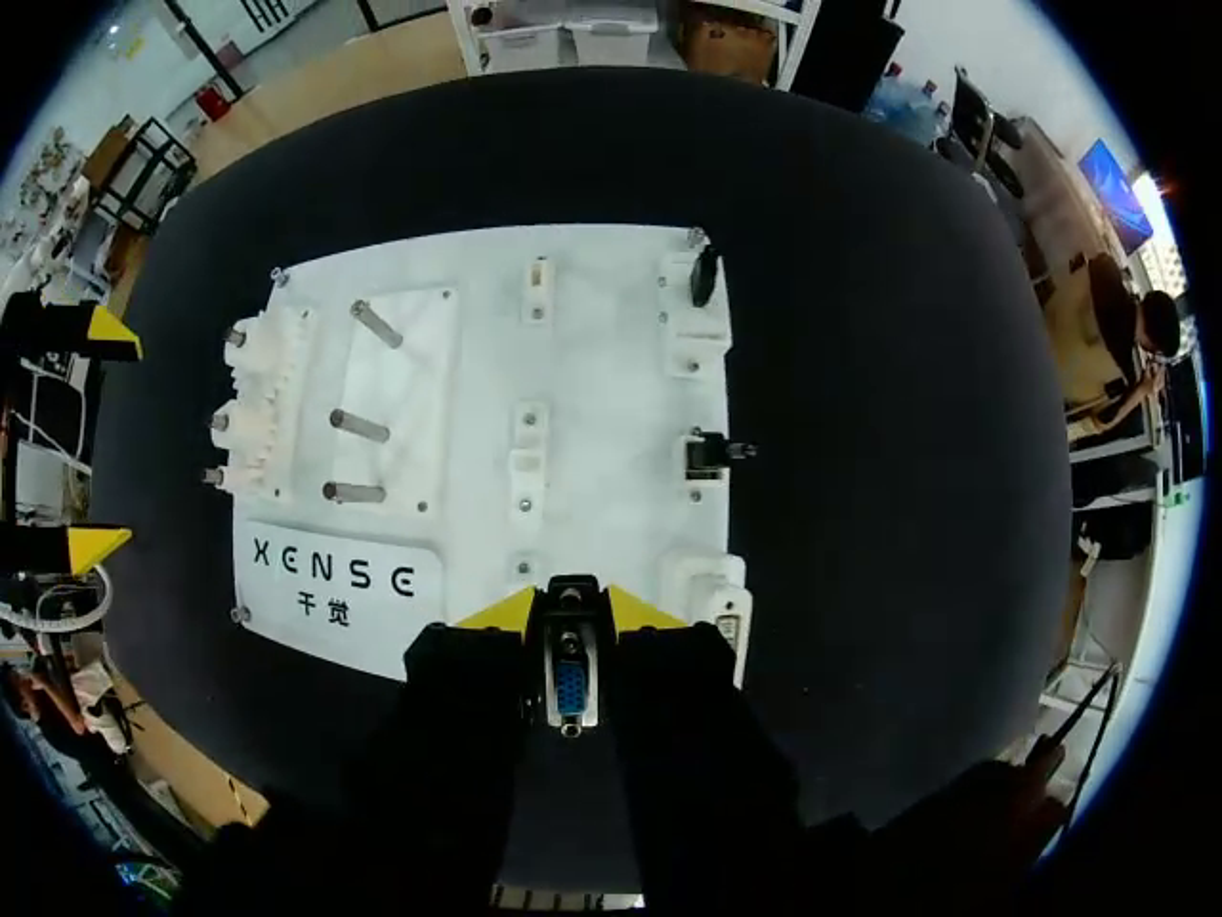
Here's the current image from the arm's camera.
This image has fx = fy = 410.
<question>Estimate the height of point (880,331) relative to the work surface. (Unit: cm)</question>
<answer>It's 0 cm up.</answer>
